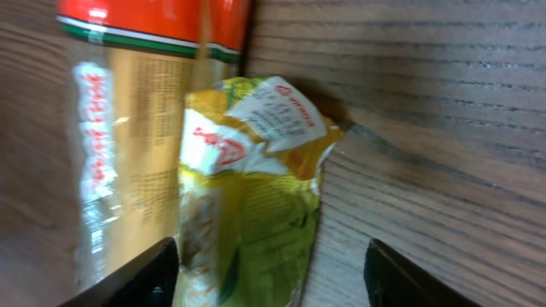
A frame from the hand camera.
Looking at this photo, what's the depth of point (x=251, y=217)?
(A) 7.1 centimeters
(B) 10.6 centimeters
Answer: B
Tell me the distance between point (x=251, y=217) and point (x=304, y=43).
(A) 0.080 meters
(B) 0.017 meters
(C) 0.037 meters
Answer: A
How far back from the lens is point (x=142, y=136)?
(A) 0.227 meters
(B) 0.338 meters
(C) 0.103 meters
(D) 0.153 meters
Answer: C
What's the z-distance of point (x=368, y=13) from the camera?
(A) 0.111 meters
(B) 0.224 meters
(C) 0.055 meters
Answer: A
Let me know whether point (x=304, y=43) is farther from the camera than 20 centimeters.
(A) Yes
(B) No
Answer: B
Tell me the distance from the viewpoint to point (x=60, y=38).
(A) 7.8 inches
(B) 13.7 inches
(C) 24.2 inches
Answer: A
